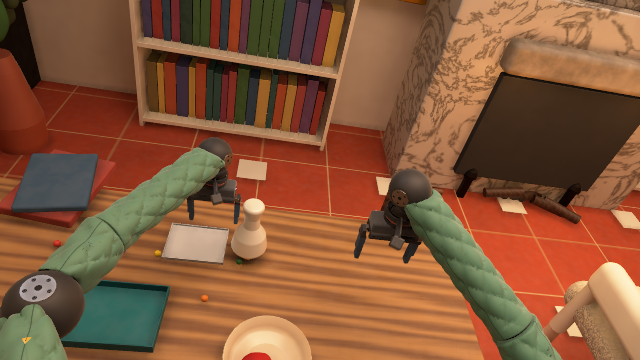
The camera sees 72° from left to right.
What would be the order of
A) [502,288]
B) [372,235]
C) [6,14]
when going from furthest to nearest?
1. [6,14]
2. [372,235]
3. [502,288]

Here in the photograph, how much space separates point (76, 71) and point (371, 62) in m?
2.070

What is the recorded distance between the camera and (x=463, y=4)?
7.251 ft

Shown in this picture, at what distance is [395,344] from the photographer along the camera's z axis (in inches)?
48.47

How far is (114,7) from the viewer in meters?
2.786

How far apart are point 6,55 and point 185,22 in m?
0.924

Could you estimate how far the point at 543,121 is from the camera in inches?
103.31

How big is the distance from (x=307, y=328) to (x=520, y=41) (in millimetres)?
1906

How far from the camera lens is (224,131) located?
2.968 metres

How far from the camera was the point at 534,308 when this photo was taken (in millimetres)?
2373

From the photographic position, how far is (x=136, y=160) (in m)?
2.658

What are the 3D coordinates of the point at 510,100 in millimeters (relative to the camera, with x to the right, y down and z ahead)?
(1100, -459, 2523)

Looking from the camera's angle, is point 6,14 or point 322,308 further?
point 6,14

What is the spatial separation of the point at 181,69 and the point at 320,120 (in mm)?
1044

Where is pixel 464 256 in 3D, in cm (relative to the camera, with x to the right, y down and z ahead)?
(28.0, 14.8, 84.8)

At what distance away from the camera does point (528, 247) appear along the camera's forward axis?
2.739m

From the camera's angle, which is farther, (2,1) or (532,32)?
(532,32)

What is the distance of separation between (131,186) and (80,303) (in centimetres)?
189.8

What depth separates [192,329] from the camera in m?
1.151

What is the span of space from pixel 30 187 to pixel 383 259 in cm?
112.9

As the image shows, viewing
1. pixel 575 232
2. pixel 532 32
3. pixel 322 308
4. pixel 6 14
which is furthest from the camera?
pixel 575 232

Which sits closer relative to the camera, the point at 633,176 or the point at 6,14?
the point at 6,14

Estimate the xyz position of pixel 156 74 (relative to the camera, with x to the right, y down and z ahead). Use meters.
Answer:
(-1.037, -0.669, 2.771)
